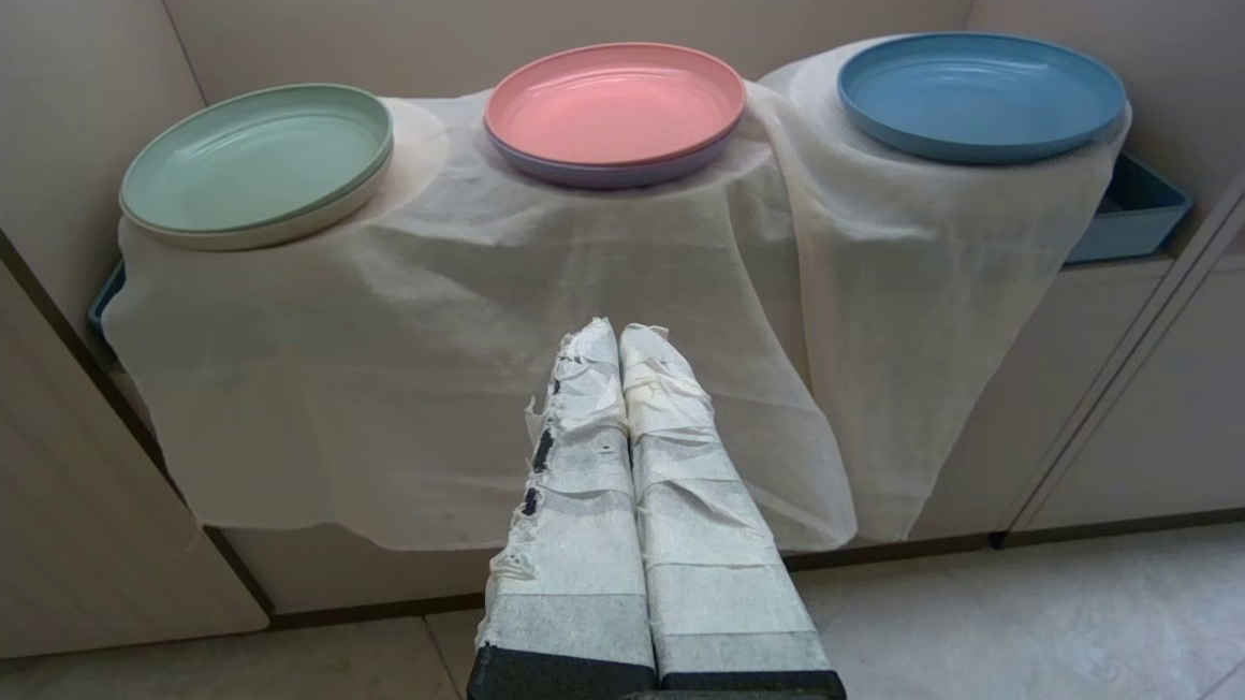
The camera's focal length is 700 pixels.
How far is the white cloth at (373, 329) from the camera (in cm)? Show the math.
Actual span ≈ 48.6 cm
Endpoints: (108, 338), (790, 317)
Span in pixels = sqrt((790 - 108)^2 + (338 - 317)^2) = 682 px
Distance from the camera = focal length * actual span / span in pixels = 700 * 48.6 / 682 = 49.9 cm
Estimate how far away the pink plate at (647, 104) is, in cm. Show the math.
Actual span ≈ 19.7 cm
Endpoints: (487, 104), (744, 104)
Span in pixels = 744 - 487 = 257 px
Distance from the camera = focal length * actual span / span in pixels = 700 * 19.7 / 257 = 53.7 cm
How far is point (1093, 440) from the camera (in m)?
0.663
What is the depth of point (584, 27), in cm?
70.5
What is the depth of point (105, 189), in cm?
53.3
